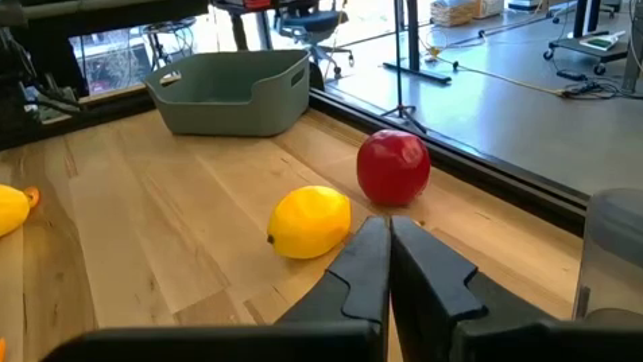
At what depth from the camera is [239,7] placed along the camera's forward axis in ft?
8.123

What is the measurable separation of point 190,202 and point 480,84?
3.159 metres

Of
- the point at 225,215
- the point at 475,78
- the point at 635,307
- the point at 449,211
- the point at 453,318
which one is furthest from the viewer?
the point at 475,78

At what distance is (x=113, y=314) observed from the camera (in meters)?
0.318

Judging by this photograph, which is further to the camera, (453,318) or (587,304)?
(587,304)

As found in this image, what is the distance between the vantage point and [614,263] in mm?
244

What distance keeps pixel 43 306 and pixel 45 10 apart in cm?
76.7

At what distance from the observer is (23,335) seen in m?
0.312

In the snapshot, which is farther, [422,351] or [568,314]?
[568,314]

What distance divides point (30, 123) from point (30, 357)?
458 millimetres

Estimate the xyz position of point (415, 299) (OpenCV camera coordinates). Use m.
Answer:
(0.017, 0.021, 0.077)

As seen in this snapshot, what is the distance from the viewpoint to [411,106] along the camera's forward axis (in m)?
2.962

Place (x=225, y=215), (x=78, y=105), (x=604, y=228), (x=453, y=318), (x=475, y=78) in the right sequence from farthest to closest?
(x=475, y=78) > (x=78, y=105) > (x=225, y=215) > (x=604, y=228) > (x=453, y=318)

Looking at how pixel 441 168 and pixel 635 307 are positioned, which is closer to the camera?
pixel 635 307

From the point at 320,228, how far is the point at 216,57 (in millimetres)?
438

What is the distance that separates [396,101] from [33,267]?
9.313 feet

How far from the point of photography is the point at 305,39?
12.075 ft

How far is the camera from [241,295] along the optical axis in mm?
318

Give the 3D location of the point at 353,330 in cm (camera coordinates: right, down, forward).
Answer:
(0.3, 1.2, 3.5)

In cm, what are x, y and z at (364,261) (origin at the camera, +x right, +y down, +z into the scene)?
(0.8, 1.4, 7.8)

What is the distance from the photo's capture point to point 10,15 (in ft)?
1.375

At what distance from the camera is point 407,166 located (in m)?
0.362

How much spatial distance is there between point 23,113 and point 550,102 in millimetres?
2897
